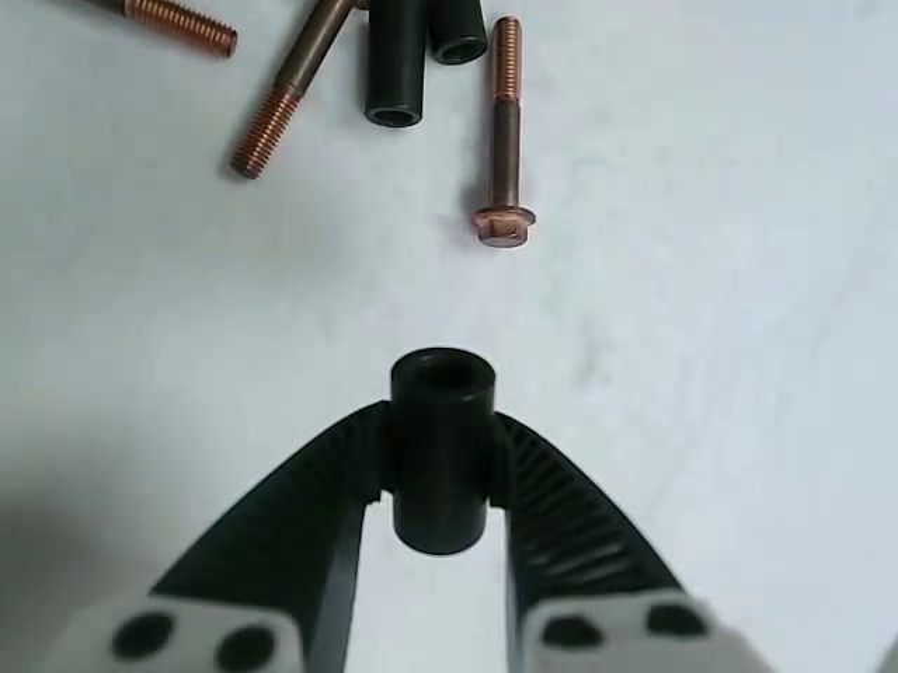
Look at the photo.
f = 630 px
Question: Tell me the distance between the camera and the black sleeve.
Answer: Around 12.0 cm

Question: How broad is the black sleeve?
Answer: Around 2.1 cm

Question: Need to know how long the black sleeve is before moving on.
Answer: Around 4.3 cm

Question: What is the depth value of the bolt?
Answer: Around 20.4 cm

